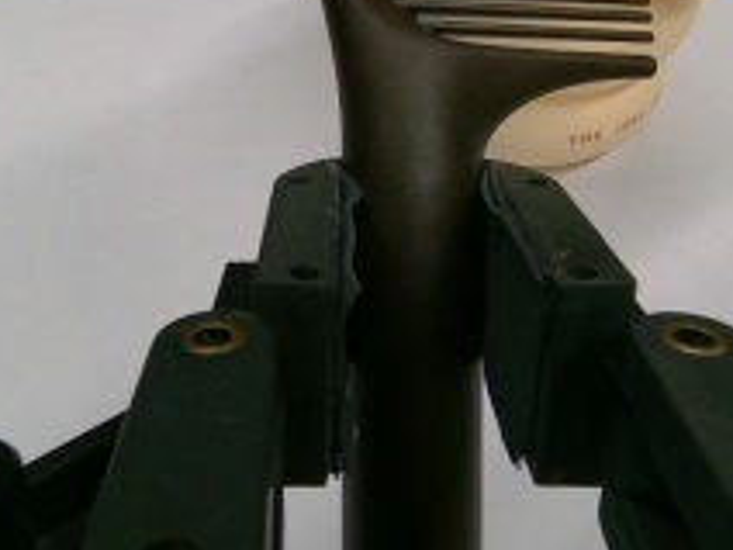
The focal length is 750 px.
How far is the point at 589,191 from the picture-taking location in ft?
0.83

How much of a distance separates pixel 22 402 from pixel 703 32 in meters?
0.29

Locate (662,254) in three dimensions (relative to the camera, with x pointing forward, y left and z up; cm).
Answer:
(24.0, -9.4, 0.7)

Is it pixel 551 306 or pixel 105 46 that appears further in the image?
pixel 105 46

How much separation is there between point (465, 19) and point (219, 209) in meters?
0.15

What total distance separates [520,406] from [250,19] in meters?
0.25

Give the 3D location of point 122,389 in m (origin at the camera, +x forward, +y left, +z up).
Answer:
(0.204, 0.066, -0.031)

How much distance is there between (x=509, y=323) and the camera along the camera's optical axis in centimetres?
9.1

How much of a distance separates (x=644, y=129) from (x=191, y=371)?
243 millimetres

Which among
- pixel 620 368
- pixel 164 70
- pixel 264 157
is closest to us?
pixel 620 368

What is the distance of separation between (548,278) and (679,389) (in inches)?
0.71

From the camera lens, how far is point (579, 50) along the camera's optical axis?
0.11 meters

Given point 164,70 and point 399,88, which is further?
point 164,70

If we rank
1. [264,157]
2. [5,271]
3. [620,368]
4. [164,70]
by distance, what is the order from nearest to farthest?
[620,368] < [5,271] < [264,157] < [164,70]

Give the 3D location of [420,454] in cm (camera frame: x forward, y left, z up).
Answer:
(9.9, -0.7, -2.3)

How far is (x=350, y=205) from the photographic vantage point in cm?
9.9

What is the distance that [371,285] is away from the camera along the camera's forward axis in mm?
101

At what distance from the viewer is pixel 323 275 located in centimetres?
8.0

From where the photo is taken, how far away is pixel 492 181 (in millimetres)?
104

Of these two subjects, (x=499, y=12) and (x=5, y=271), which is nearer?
(x=499, y=12)

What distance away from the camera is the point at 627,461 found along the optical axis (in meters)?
0.08

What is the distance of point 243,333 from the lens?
0.244 feet

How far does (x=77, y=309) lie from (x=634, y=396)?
0.18 metres
